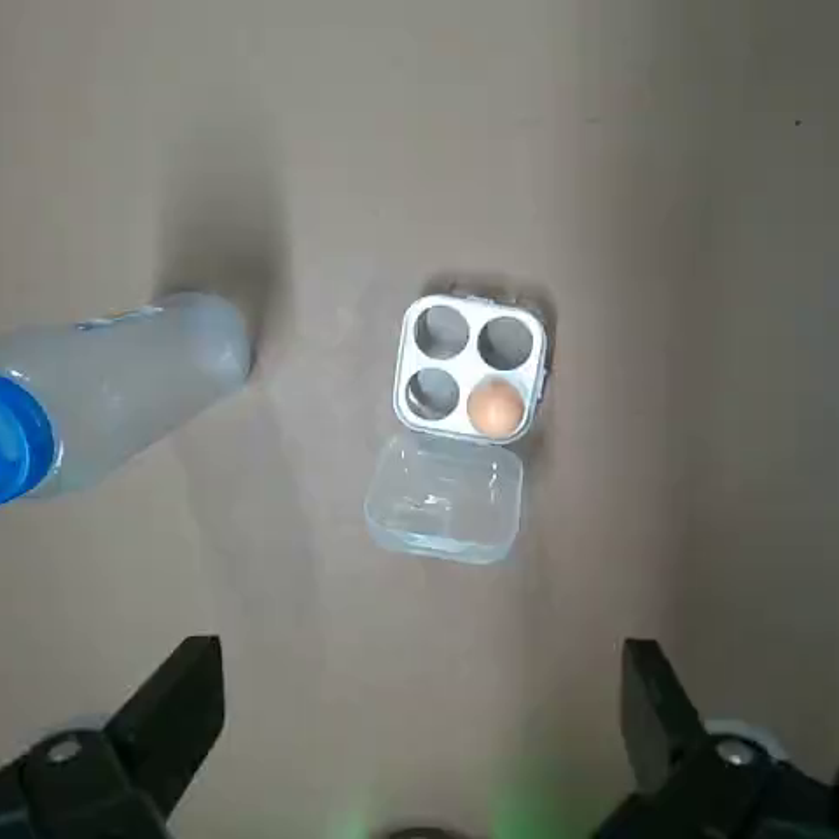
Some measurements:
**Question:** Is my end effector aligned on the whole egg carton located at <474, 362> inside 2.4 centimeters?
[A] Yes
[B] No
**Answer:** B

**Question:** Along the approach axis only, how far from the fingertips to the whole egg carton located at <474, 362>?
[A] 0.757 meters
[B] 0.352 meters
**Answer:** B

